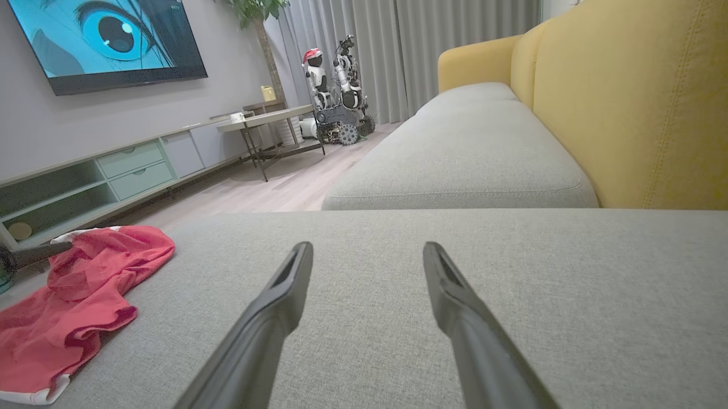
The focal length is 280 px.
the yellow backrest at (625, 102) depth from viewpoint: 421 mm
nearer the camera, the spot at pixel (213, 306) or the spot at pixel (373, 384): the spot at pixel (373, 384)
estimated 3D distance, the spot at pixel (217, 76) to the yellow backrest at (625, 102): 3262 mm
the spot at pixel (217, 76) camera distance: 2753 mm
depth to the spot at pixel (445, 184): 550 mm
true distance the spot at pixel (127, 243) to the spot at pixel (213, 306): 251 mm
